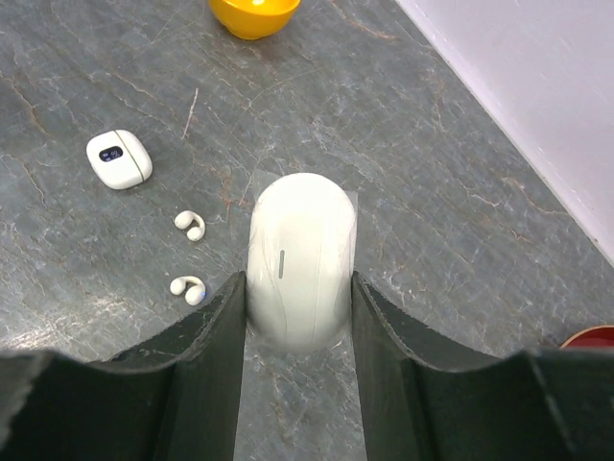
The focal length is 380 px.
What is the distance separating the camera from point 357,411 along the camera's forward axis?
313 millimetres

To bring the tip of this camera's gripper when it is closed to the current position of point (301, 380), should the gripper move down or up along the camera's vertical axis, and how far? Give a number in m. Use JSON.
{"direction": "down", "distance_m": 0.103}

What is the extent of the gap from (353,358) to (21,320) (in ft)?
0.85

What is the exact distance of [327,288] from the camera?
5.19 inches

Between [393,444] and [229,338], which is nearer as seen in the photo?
[393,444]

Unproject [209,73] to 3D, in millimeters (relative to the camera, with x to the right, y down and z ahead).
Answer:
(-106, -174, 413)

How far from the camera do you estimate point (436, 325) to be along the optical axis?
36.9 centimetres

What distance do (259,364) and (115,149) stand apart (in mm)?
218

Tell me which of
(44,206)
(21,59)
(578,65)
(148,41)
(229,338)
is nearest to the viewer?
(229,338)

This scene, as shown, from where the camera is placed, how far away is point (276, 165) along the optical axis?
38.9 centimetres

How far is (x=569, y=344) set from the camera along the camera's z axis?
389mm

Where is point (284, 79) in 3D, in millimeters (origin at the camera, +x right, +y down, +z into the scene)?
(-25, -180, 442)

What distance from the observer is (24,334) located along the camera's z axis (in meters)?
0.27

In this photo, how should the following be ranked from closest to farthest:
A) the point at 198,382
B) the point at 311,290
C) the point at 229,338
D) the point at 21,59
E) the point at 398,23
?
the point at 198,382, the point at 229,338, the point at 311,290, the point at 21,59, the point at 398,23

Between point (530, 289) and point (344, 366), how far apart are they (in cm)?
24.7

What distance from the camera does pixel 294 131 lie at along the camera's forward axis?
16.31 inches

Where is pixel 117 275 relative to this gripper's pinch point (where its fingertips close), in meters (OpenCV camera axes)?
(-0.149, 0.015, 0.152)

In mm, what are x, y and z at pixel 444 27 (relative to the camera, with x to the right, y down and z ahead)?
(213, -311, 568)

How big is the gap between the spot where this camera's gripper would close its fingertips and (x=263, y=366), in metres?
0.18

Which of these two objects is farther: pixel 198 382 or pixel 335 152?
pixel 335 152

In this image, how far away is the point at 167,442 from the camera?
2.49 inches

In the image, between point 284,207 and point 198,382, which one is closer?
point 198,382

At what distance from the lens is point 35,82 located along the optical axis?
348 mm

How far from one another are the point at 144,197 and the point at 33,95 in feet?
0.47

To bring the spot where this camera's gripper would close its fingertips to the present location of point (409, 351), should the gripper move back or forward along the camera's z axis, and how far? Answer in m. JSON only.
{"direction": "back", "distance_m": 0.073}

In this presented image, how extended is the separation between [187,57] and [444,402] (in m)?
0.45

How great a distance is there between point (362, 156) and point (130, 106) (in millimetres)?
248
